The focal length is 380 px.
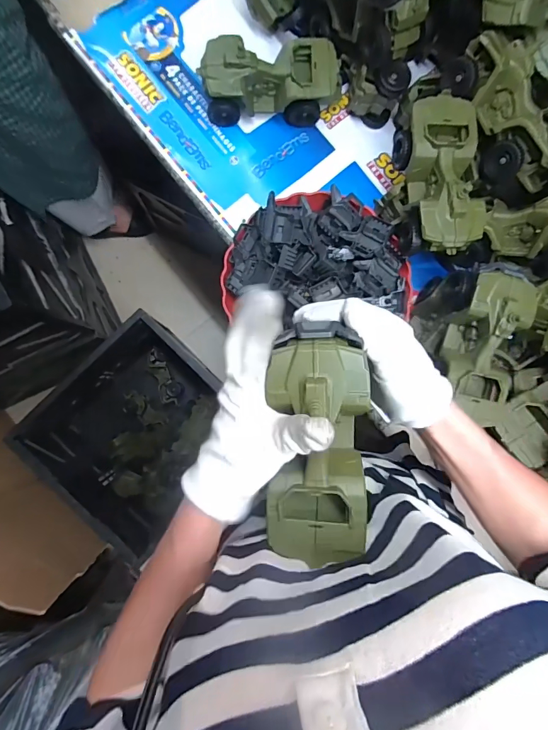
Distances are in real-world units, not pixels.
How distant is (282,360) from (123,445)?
952mm

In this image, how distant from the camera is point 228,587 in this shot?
10.70 inches

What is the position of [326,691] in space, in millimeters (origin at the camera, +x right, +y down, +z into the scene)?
(24, 147, 173)

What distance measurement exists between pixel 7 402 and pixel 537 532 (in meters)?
1.237

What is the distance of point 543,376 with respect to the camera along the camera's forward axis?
502 mm

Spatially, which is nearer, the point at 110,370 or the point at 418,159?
the point at 418,159

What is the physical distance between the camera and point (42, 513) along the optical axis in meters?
0.865

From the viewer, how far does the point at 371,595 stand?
8.84 inches

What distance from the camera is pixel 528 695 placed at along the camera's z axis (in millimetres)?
158

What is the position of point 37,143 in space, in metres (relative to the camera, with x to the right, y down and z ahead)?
(-0.448, -0.419, 0.727)

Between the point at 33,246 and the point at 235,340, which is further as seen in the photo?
the point at 33,246

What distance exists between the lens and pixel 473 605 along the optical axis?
0.189 metres

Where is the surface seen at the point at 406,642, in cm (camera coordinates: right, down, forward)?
(6.4, 13.4, 18.5)

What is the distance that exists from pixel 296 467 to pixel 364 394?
0.272 feet

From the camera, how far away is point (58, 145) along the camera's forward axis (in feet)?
2.519

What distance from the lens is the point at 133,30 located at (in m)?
0.544

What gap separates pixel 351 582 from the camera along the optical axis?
25.6 cm

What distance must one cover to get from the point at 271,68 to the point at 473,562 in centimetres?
57.6

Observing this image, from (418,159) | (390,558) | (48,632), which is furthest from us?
(48,632)

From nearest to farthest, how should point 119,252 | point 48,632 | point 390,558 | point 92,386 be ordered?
point 390,558 → point 48,632 → point 92,386 → point 119,252

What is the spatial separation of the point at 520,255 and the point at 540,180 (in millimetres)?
89

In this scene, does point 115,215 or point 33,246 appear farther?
point 115,215

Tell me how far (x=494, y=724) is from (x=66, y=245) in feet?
3.845
